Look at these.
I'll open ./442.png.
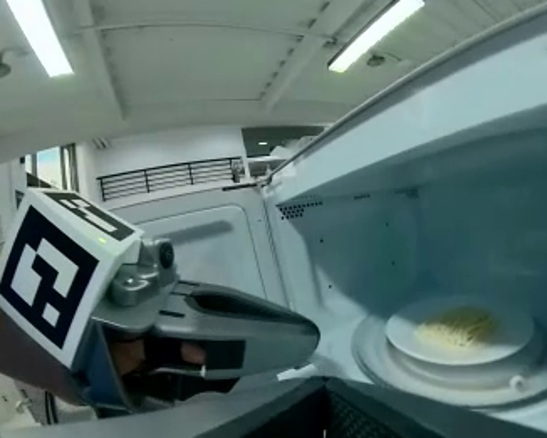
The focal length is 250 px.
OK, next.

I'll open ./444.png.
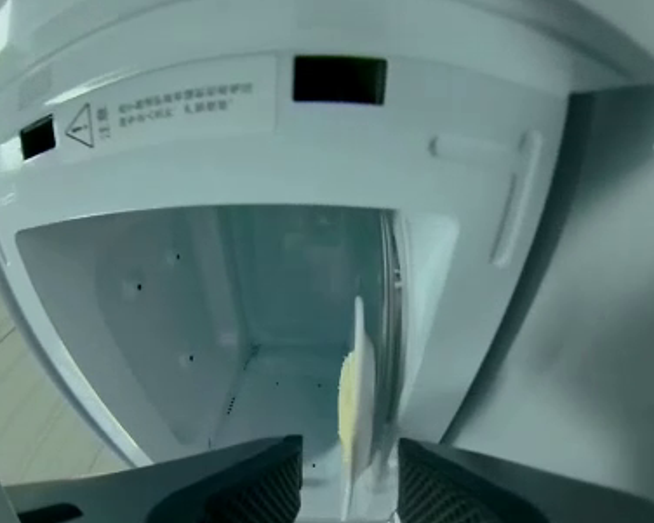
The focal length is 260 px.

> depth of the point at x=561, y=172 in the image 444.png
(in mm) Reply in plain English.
The depth is 80 mm.
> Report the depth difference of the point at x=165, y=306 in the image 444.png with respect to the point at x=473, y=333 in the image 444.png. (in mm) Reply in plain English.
Looks like 131 mm.
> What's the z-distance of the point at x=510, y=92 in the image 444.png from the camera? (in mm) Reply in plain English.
Somewhere near 56 mm.
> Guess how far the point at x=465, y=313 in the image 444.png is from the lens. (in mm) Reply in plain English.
Approximately 86 mm.
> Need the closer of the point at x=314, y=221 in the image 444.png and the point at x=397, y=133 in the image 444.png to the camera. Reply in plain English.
It's the point at x=397, y=133 in the image 444.png.
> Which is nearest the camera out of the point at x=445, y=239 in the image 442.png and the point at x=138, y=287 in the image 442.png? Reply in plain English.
It looks like the point at x=138, y=287 in the image 442.png is nearer.
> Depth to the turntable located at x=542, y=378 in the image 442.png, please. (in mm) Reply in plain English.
The camera is 97 mm from the turntable located at x=542, y=378 in the image 442.png.
